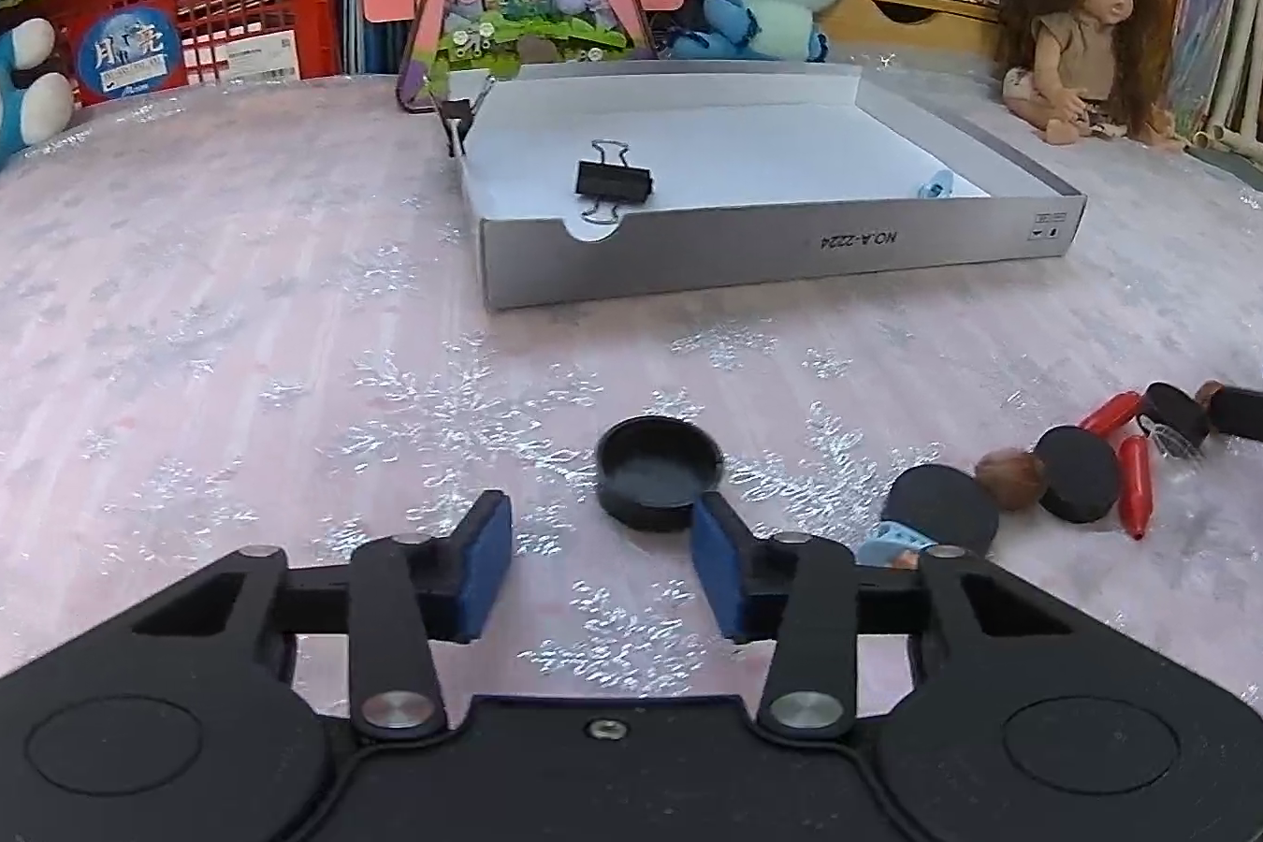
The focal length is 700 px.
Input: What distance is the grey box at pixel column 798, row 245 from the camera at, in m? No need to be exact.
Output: Close to 0.26 m.
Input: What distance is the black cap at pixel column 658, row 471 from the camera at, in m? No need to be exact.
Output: Close to 0.18 m.
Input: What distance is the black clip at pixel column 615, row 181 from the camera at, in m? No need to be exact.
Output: Close to 0.31 m.
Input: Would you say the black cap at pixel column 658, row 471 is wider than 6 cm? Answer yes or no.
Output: No.
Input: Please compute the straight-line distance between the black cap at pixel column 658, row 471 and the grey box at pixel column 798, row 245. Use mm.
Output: Looks like 125 mm.
